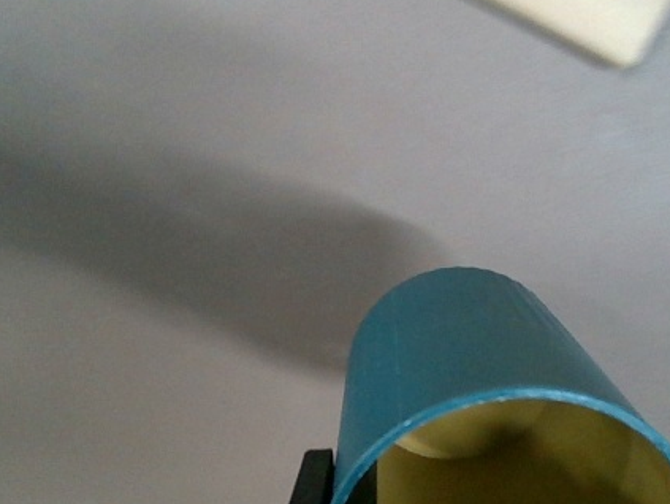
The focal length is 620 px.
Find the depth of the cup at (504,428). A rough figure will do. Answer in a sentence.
Relative to the camera, the cup at (504,428) sits at a depth of 21 centimeters.

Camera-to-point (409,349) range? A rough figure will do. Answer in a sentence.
The distance between the camera and point (409,349) comes out to 14 centimeters.

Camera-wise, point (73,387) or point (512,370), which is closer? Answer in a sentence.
Looking at point (73,387) and point (512,370), what sits nearer the lens is point (512,370).

